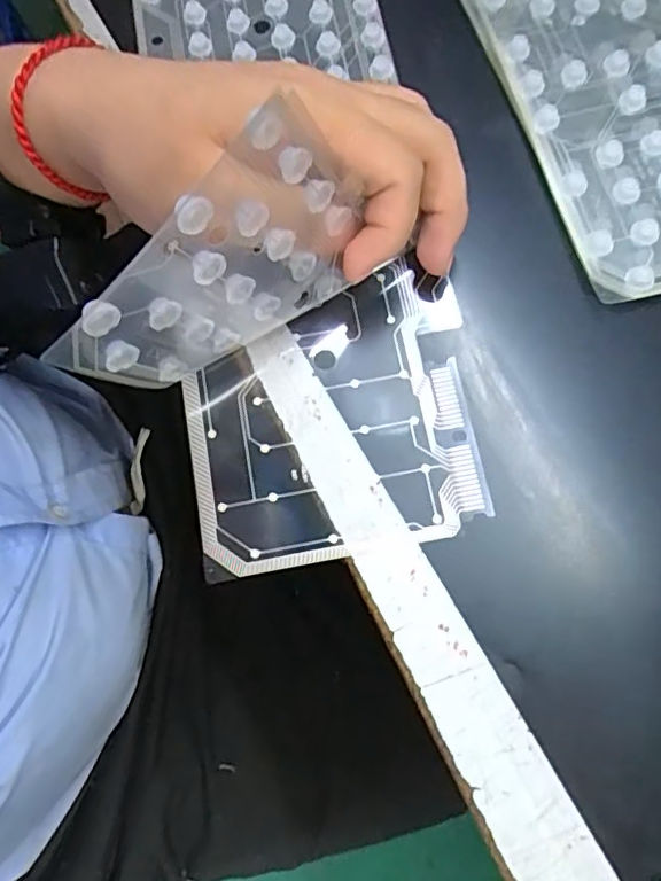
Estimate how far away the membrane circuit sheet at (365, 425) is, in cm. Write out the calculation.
Opposite edges: (190, 446), (465, 395)
Actual span ≈ 10.6 cm
Span in pixels = √((465 - 190)² + (446 - 395)²) = 280 px
Focal length ≈ 640 px
Depth = focal length × actual span / span in pixels = 640 × 10.6 / 280 = 24.2 cm
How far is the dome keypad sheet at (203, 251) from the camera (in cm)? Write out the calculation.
Opposite edges: (301, 104), (67, 371)
Actual span ≈ 11.4 cm
Span in pixels = √((301 - 67)² + (371 - 104)²) = 355 px
Depth = focal length × actual span / span in pixels = 640 × 11.4 / 355 = 20.6 cm
